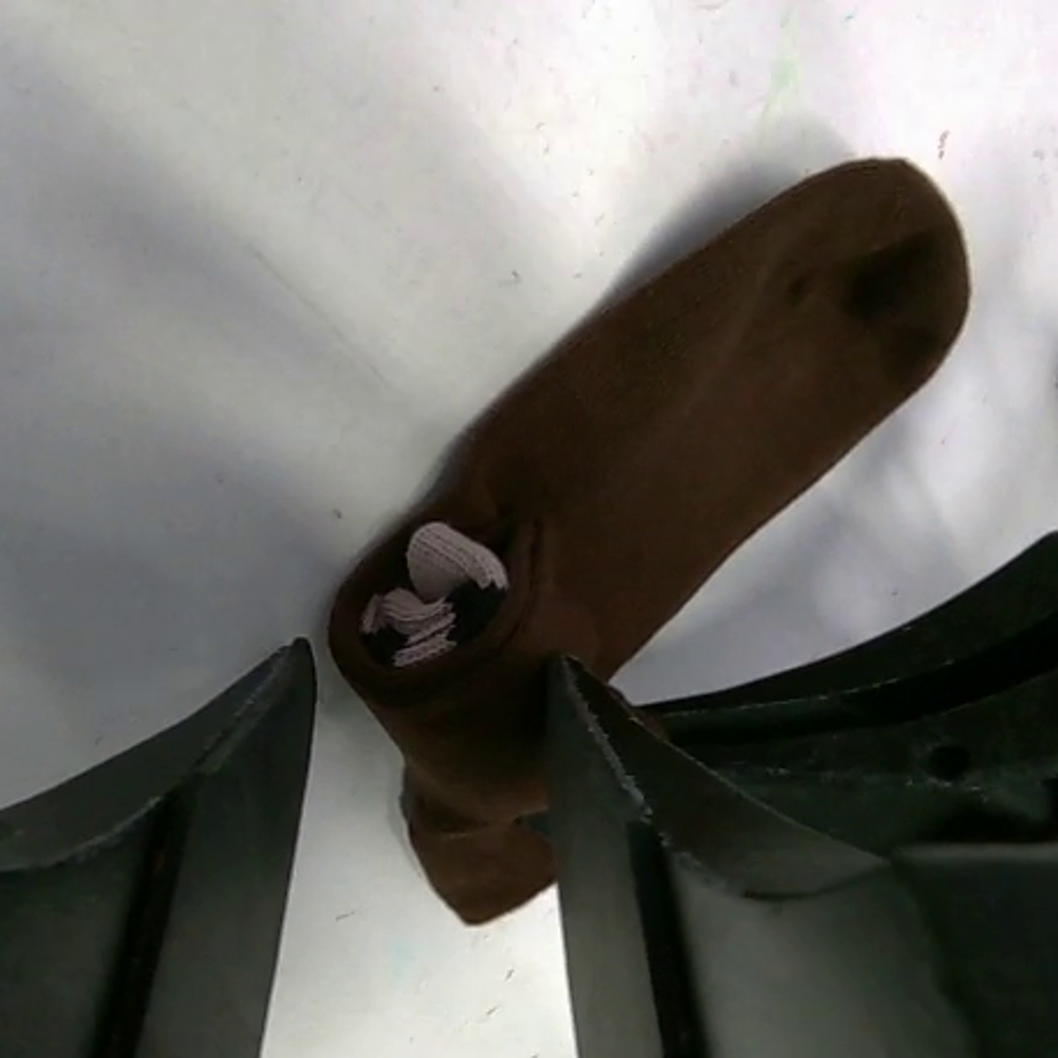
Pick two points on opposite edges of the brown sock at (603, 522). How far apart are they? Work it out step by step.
Actual size ≈ 14.9 cm
Edge pixels: (405, 788), (876, 159)
Apparent size = √((876 − 405)² + (788 − 159)²) = 786 px
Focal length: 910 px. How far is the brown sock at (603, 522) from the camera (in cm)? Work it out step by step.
Distance from the camera = focal length × actual size ÷ apparent size = 910 × 14.9 ÷ 786 = 17.3 cm
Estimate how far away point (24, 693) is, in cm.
13.0
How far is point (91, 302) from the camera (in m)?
0.112
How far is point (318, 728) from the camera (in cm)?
16.9
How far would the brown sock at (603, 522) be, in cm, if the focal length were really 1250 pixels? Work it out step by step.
Distance from the camera = focal length × actual size ÷ apparent size = 1250 × 14.9 ÷ 786 = 23.7 cm
